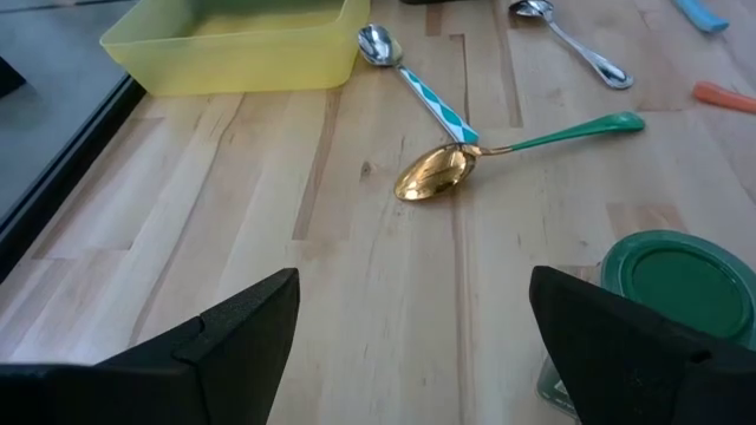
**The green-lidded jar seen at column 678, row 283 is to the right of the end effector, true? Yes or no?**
yes

